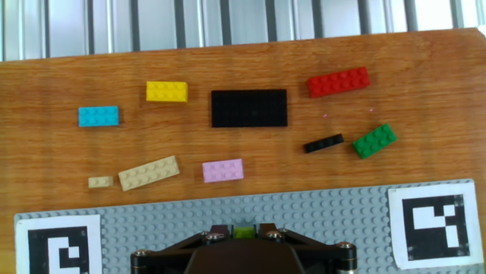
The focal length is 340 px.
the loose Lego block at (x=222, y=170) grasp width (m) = 0.016
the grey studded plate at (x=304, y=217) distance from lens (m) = 0.284
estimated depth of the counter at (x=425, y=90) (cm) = 29.3
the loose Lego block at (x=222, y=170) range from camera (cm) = 28.2
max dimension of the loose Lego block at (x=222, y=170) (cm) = 3.3
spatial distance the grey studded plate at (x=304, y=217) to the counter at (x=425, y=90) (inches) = 5.8
